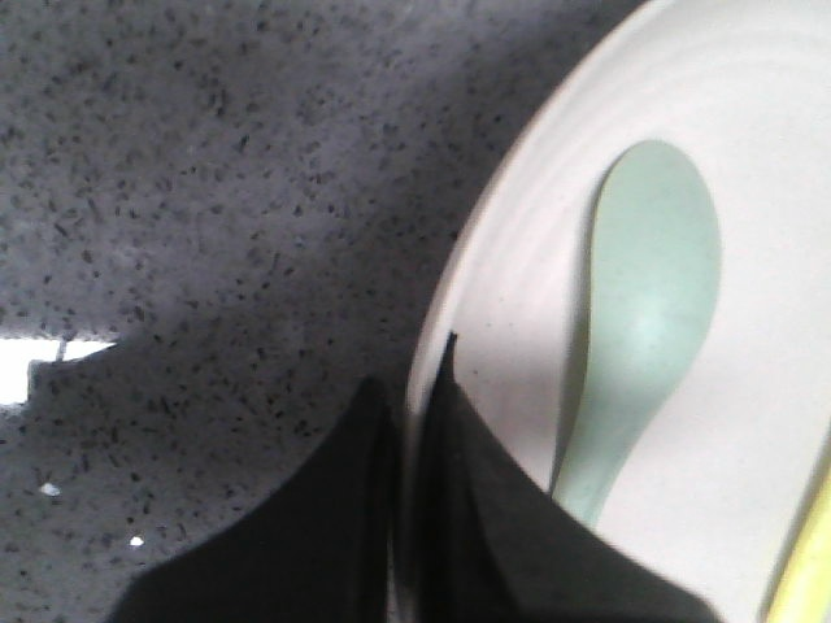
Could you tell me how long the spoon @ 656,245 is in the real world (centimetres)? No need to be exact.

It's 9 cm long.

